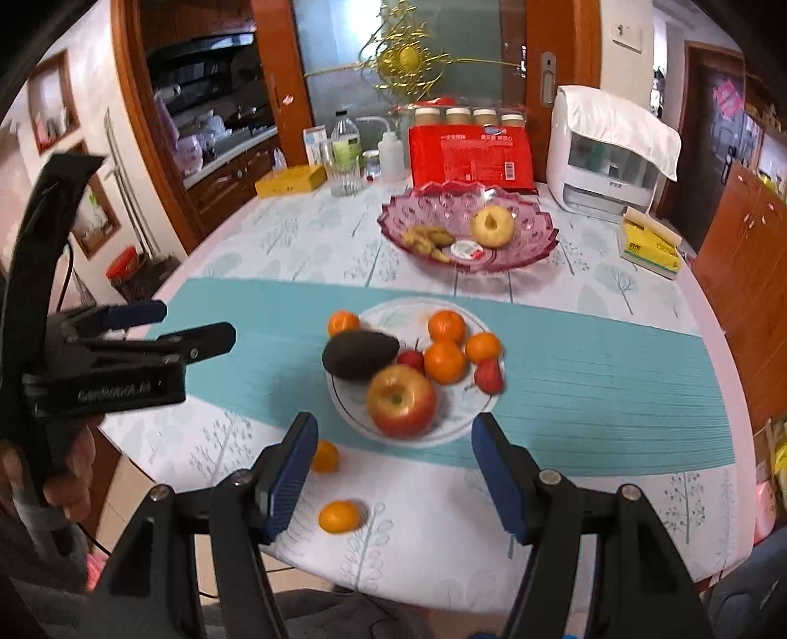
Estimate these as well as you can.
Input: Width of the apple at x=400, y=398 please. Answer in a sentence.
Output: It's about 62 mm across.
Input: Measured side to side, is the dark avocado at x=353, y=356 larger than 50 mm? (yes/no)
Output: yes
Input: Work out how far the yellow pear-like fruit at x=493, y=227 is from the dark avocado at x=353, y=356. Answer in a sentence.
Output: My estimate is 308 mm.
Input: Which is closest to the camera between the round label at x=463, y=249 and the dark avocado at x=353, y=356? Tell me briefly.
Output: The dark avocado, by the look of it.
